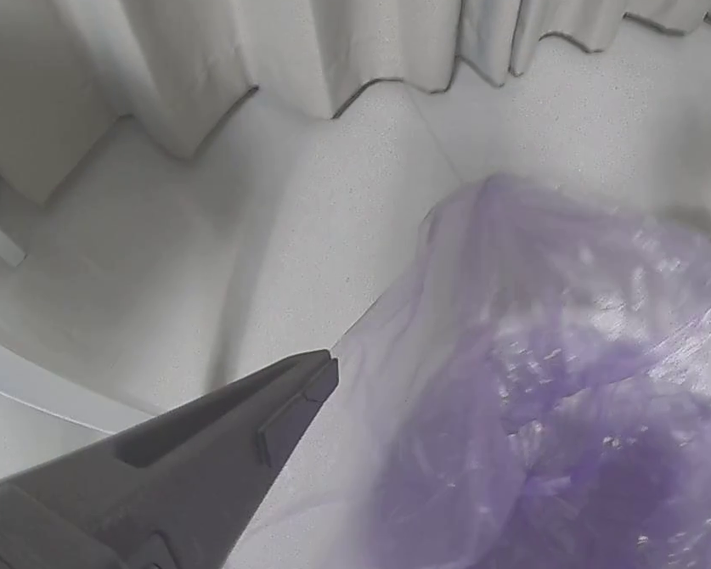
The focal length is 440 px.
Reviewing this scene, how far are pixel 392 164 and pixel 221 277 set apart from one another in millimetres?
258

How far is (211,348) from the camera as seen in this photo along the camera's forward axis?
512 millimetres

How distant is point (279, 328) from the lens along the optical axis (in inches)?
20.23

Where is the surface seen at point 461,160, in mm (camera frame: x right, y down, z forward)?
(140, -165, 573)

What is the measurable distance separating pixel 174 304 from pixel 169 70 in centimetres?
26.6

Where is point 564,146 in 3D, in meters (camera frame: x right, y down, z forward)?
(0.297, -0.193, 0.563)

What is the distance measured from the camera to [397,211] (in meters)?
0.554

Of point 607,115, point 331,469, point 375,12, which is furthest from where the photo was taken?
point 607,115

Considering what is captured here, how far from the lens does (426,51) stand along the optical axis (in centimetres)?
54.3

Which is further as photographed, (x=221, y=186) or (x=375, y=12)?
(x=221, y=186)

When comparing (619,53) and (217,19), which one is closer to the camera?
(217,19)

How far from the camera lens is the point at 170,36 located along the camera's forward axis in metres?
0.465

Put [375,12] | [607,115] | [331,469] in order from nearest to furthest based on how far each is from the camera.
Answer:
1. [331,469]
2. [375,12]
3. [607,115]

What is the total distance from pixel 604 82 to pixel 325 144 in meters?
0.484

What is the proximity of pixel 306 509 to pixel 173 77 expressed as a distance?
0.481 m

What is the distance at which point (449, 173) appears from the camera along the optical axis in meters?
0.567

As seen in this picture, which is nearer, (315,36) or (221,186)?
(315,36)

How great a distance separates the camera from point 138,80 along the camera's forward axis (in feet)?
1.592

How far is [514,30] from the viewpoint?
0.496 m

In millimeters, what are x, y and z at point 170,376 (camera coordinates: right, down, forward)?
(-202, 104, 505)

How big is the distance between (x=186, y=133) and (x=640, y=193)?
0.628m

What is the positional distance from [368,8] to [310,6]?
0.107 meters

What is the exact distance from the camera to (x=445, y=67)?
0.562m
